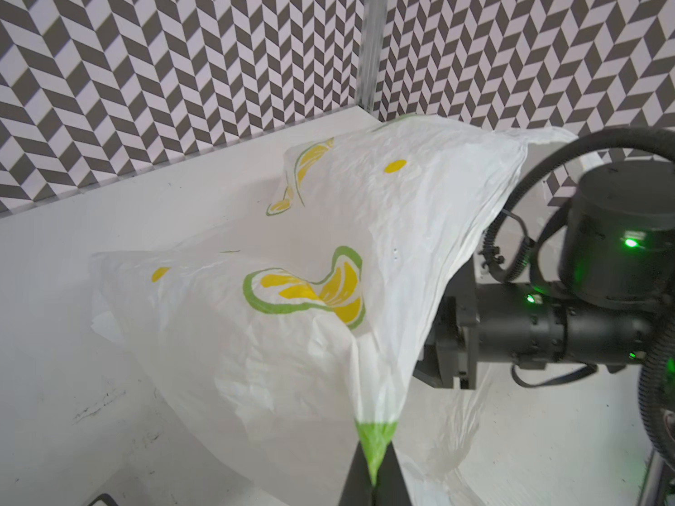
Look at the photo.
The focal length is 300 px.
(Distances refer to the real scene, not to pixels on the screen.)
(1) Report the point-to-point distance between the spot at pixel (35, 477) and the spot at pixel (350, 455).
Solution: 28.3 cm
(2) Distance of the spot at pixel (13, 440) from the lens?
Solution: 26.4 cm
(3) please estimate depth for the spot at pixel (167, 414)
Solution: 28.0 cm
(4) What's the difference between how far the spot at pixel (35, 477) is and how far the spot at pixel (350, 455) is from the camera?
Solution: 12.4 cm
